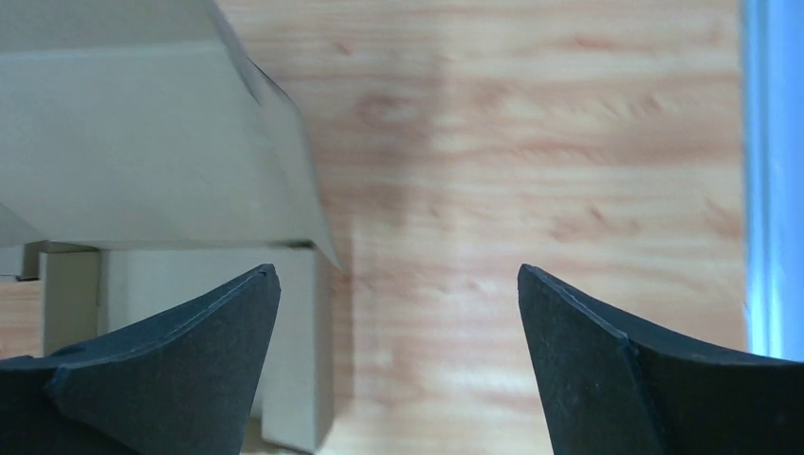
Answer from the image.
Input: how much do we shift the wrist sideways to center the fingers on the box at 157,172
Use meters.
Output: Something like 0.177 m to the left.
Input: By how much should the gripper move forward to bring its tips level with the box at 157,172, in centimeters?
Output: 14.4 cm forward.
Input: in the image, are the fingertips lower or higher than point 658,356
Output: In the image, the fingertips appear higher than point 658,356.
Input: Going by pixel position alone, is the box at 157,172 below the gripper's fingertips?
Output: No.
